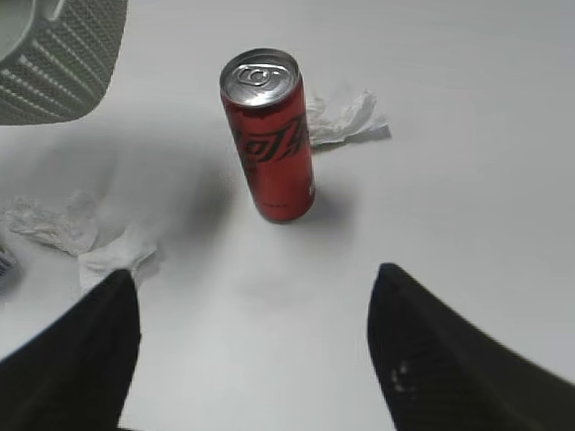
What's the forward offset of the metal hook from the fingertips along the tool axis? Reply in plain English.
No metal hook in view, so I can't say.
Is the standing cola @ (268, 134) on the gripper's line, within 43 mm?
Yes.
